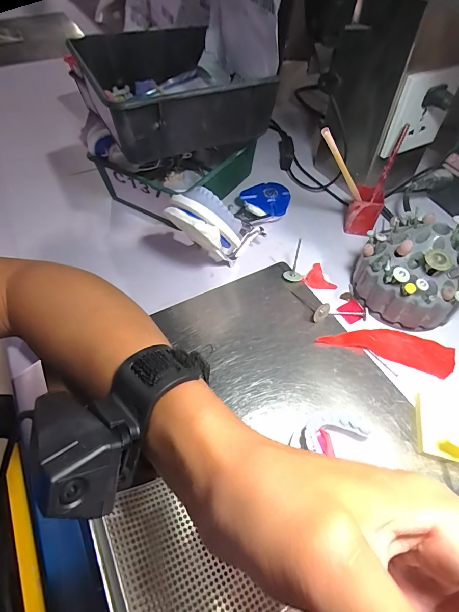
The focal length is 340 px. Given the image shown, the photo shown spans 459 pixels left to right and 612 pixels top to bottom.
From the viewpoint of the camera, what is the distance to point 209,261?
0.391 metres

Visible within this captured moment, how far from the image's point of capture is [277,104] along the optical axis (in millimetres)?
655

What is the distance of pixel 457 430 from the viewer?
271 mm

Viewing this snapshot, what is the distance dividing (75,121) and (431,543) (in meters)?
0.795

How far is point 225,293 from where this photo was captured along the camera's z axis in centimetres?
36.7

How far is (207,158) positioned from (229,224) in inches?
7.62

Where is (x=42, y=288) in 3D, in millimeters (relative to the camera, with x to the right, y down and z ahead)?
(-137, -13, 252)

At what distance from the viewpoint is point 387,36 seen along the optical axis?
0.378m

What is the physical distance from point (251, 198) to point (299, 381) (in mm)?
239

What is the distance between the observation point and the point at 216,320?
34.1 cm

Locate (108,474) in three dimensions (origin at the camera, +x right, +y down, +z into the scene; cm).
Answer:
(-5.2, 7.2, 14.8)

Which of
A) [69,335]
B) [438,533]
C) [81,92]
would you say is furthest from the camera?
[81,92]

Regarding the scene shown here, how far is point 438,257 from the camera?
0.921 feet

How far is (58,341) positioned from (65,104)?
648 millimetres

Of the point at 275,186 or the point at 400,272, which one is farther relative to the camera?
the point at 275,186

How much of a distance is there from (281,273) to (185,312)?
0.381 feet

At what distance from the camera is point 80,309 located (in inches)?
9.14

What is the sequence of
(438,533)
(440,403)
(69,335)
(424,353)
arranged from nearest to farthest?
(438,533) < (69,335) < (440,403) < (424,353)

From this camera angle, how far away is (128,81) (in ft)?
1.295

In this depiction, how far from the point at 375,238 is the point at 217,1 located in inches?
12.48

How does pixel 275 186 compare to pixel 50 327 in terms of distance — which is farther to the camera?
pixel 275 186

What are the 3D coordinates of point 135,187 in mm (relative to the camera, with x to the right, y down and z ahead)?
(-112, -141, 404)

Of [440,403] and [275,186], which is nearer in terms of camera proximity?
[440,403]
